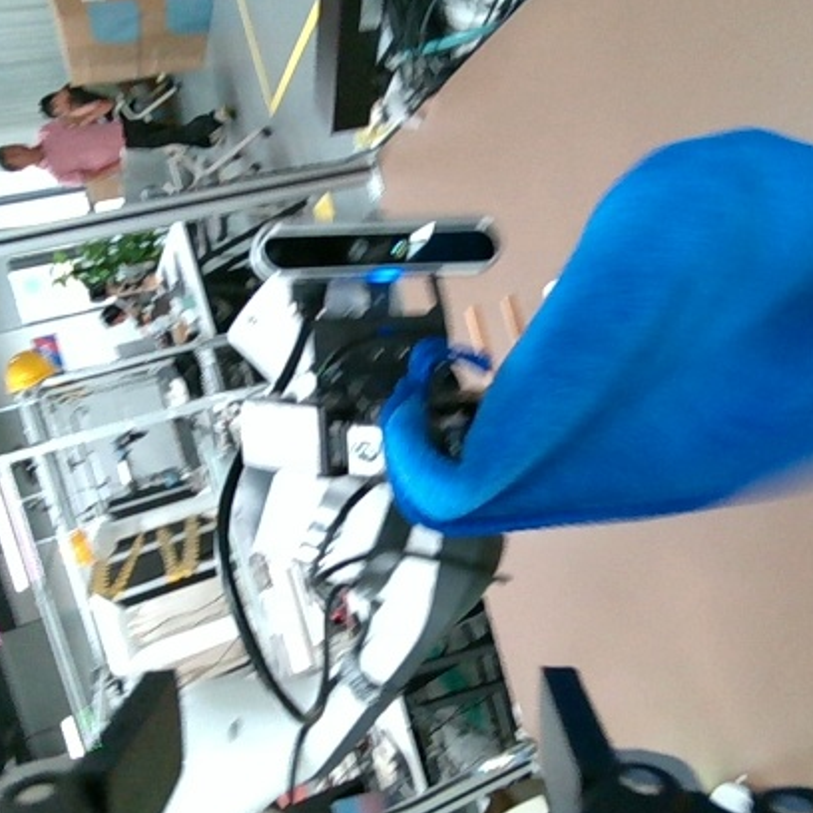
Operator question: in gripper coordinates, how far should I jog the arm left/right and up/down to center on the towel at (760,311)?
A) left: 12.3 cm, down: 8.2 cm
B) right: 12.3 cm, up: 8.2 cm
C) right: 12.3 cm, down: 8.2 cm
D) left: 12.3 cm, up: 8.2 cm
B
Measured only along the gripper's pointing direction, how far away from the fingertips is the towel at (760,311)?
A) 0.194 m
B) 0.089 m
B
